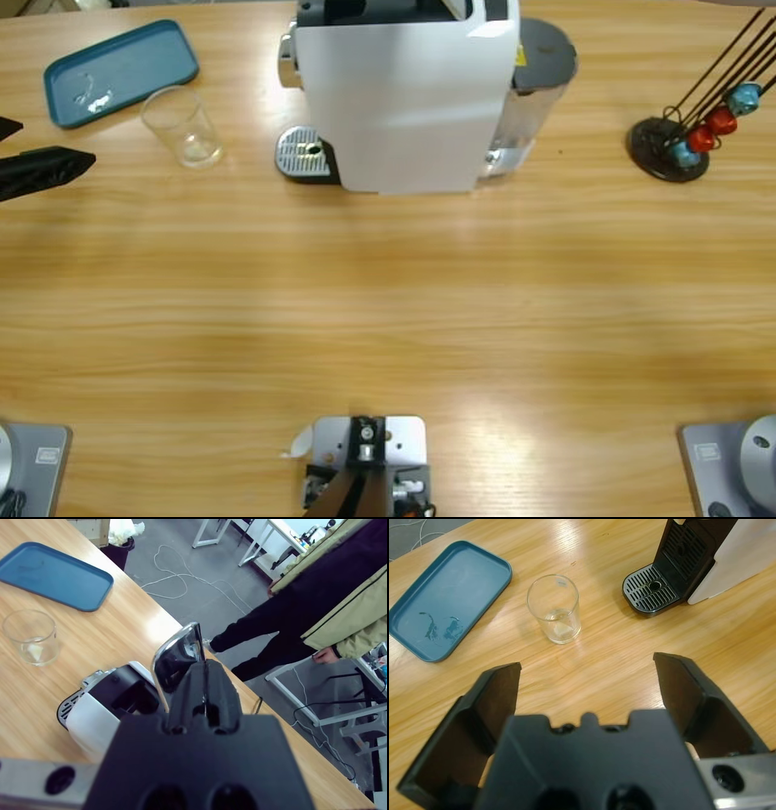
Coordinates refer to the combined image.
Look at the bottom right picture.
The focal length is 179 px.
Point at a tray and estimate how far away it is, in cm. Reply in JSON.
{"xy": [425, 622], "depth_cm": 34.0}
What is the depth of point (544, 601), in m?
0.30
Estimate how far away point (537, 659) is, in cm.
31.4
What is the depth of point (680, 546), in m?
0.25
